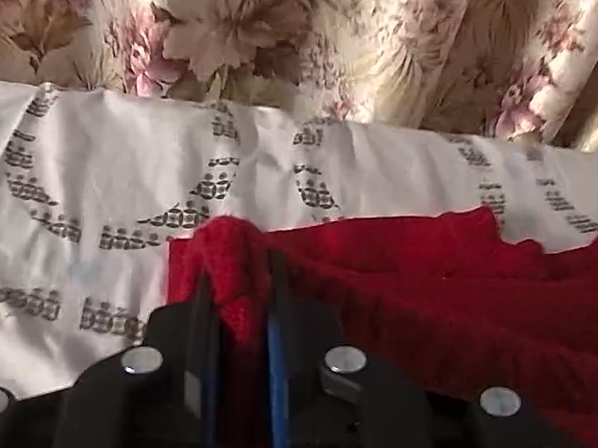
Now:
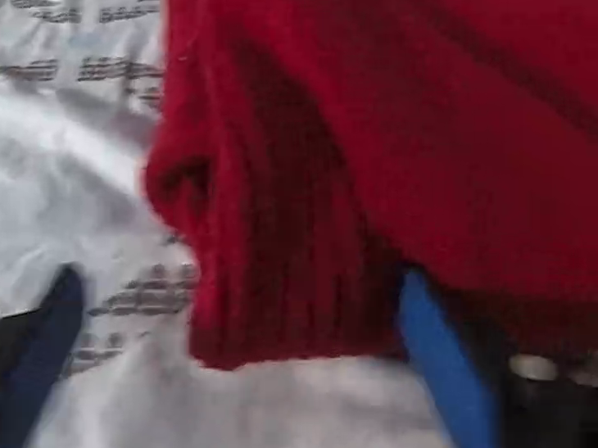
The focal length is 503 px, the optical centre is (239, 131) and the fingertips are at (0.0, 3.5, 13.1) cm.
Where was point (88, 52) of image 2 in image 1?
[89, 290]
